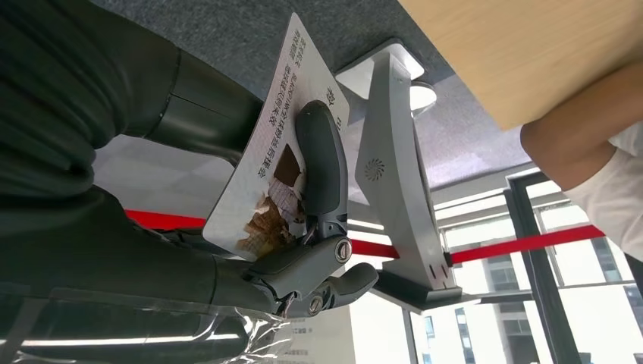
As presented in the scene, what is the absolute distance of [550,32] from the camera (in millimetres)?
321

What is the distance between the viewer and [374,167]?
3.981ft

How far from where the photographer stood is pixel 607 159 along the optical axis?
466mm

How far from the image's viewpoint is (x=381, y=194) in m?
1.165

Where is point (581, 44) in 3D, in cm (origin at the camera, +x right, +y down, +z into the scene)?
(27.5, -15.0, 34.1)

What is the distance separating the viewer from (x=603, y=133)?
424 mm

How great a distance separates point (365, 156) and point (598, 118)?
0.860 m

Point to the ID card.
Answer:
(277, 145)

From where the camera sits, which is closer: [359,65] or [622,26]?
[622,26]

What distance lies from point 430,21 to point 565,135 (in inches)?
11.42

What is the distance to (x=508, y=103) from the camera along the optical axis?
1.427 ft

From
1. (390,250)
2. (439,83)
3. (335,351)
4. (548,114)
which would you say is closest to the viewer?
(548,114)

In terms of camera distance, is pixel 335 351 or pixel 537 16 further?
pixel 335 351

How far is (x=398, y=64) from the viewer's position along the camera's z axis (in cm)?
136.9

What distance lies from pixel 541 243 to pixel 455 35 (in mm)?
1188

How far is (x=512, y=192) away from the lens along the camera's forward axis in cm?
304.4

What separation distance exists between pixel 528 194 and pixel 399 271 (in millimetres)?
2572

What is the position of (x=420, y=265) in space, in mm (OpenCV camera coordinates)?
(310, 244, 1010)
